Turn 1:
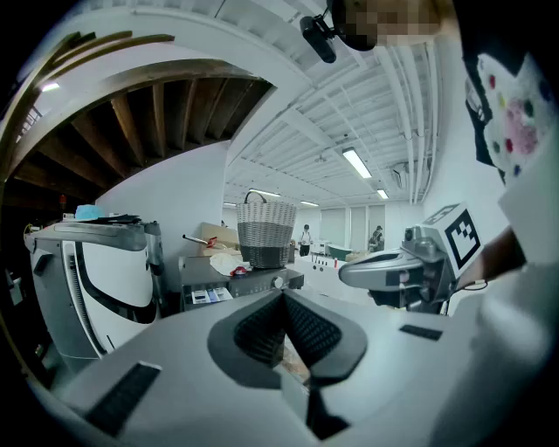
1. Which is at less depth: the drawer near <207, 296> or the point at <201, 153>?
drawer near <207, 296>
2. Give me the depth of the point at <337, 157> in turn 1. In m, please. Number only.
2.13
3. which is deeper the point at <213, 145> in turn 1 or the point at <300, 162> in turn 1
point at <300, 162> in turn 1
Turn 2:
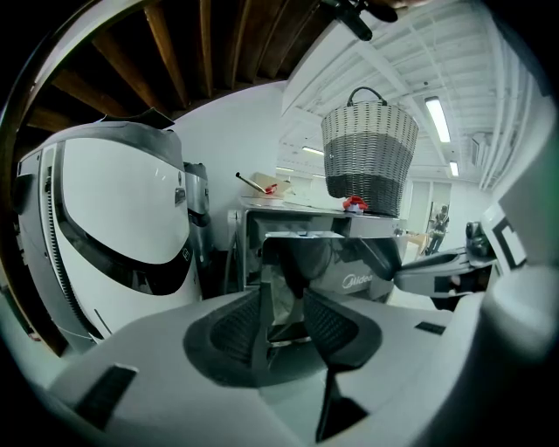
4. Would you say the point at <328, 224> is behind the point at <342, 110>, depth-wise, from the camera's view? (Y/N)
N
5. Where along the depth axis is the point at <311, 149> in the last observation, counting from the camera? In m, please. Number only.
3.75
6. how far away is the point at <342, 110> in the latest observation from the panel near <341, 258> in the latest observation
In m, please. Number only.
0.57
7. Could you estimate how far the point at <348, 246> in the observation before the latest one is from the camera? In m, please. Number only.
5.17
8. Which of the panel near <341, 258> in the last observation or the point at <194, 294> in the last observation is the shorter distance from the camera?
panel near <341, 258> in the last observation
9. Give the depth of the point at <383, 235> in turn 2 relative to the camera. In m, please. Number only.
0.31
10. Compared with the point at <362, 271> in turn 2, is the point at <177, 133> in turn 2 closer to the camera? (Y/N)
N
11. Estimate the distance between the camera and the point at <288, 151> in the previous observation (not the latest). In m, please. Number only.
2.48
